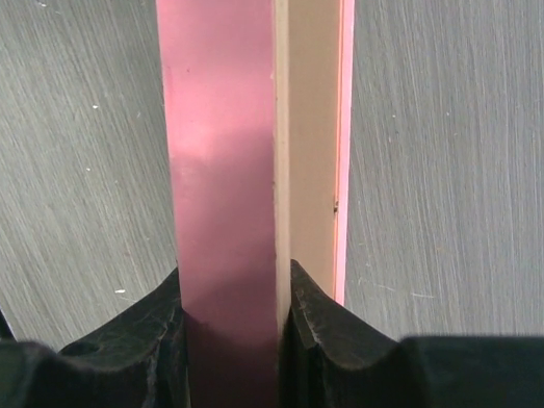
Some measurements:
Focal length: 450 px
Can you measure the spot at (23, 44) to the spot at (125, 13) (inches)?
About 3.0 inches apart.
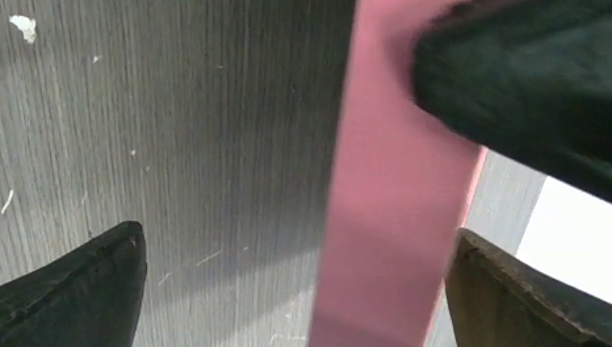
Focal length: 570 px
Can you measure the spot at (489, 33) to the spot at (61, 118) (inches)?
About 6.7 inches apart.
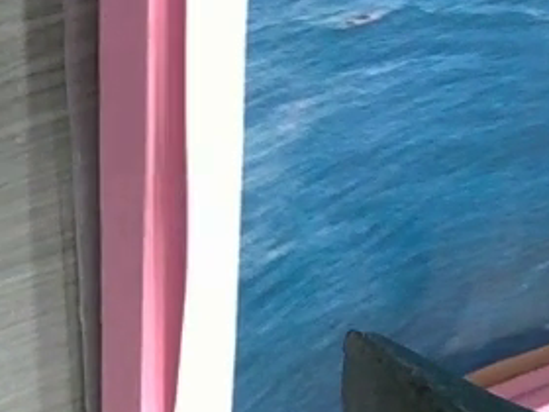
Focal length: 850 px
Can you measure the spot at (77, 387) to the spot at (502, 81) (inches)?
About 5.6 inches apart.
